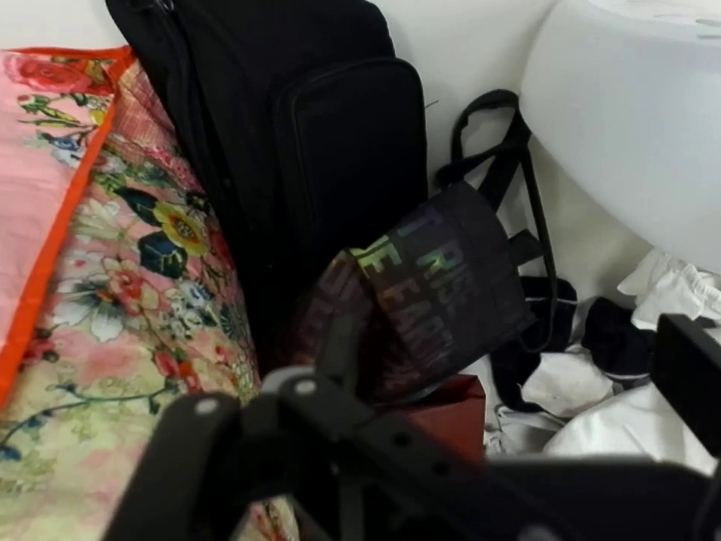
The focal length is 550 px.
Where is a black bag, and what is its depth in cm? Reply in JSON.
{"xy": [290, 92], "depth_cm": 35.2}
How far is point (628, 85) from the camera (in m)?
0.254
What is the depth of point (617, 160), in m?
0.255
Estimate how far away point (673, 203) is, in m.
0.231
